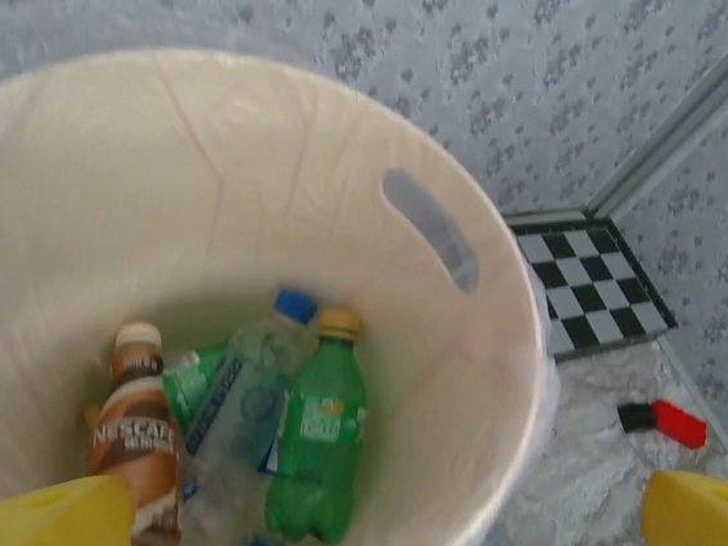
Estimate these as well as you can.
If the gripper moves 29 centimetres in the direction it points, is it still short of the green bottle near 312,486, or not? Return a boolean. false
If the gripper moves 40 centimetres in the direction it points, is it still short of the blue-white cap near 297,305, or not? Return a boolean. false
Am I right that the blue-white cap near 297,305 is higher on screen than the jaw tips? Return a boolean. True.
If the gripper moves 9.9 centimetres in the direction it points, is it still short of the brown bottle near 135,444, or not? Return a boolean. true
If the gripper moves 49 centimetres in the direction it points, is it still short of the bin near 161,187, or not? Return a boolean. false
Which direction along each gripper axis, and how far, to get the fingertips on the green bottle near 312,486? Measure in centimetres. The TCP reaches the green bottle near 312,486 after a tool-frame translation of 5.0 centimetres to the left, 19.5 centimetres down and 20.2 centimetres forward.
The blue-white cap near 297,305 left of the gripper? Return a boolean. true
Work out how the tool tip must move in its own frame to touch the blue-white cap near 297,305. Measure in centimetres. The gripper should go 6.7 centimetres to the left, 9.6 centimetres down and 29.3 centimetres forward.
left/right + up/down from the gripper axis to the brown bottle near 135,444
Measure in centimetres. The sideways and vertical offset from the gripper's axis to the brown bottle near 135,444 is 15.9 centimetres to the left and 14.5 centimetres down.
